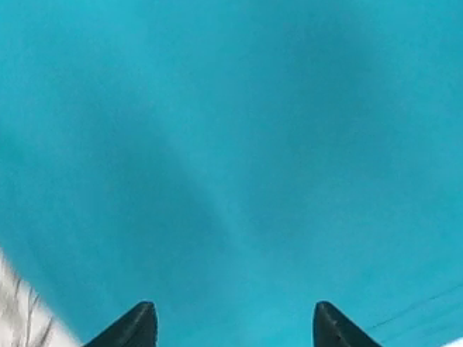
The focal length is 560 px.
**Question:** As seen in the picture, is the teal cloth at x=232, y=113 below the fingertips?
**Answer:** No.

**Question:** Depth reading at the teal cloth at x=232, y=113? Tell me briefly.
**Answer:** 7.9 in, roughly.

